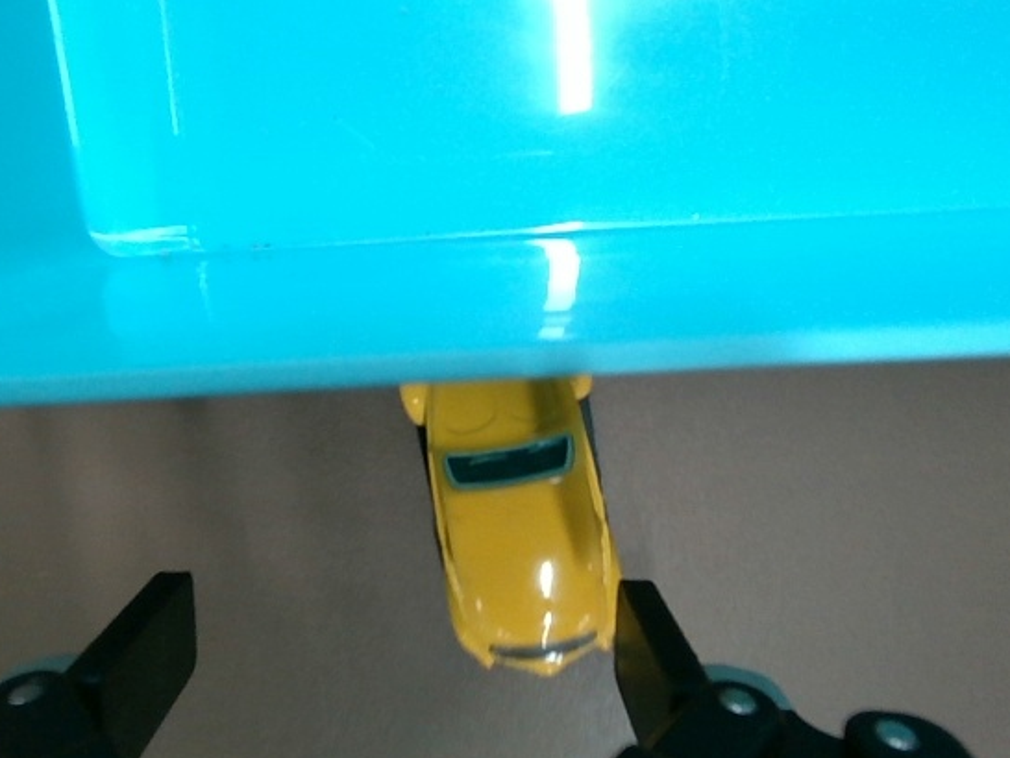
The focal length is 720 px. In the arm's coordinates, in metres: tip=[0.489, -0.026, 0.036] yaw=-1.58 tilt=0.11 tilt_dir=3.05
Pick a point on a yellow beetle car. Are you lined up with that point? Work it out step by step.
Yellow beetle car: at (529, 561)
Going straight down, the gripper lands at: (417, 534)
Error right in the image ≈ 0.029 m
Error up in the image ≈ 0.011 m (measured parallel to the ground, though from here the point appears below the landing spot)
Image right, in the arm's axes = (cos(yaw), sin(yaw)) = (cos(-1.58), sin(-1.58)) = (-0.009, -1.000)
Image up, in the arm's axes = (-sin(yaw), cos(yaw)) = (1.000, -0.009)
Move = error right × image right + error up × image up = 0.029 × (-0.009, -1.000) + 0.011 × (1.000, -0.009) = (0.011, -0.029) m
Goal = tip + move = (0.489, -0.026) + (0.011, -0.029) = (0.500, -0.055) m
Length of the move = √(0.011² + (-0.029)²) = 0.031 m
Lined up (within 0.02 m)? 0.031 ≥ 0.02, so no
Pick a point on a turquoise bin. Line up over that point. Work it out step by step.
Turquoise bin: at (189, 145)
Going straight down, the gripper lands at: (417, 534)
Error right in the image ≈ -0.056 m
Error up in the image ≈ 0.109 m
Image right, in the arm's axes = (cos(yaw), sin(yaw)) = (cos(-1.58), sin(-1.58)) = (-0.009, -1.000)
Image up, in the arm's axes = (-sin(yaw), cos(yaw)) = (1.000, -0.009)
Move = error right × image right + error up × image up = -0.056 × (-0.009, -1.000) + 0.109 × (1.000, -0.009) = (0.110, 0.055) m
Goal = tip + move = (0.489, -0.026) + (0.110, 0.055) = (0.599, 0.029) m
Length of the move = √(0.110² + 0.055²) = 0.123 m
Lined up to begin with (within 0.02 m)? 0.123 ≥ 0.02, so no
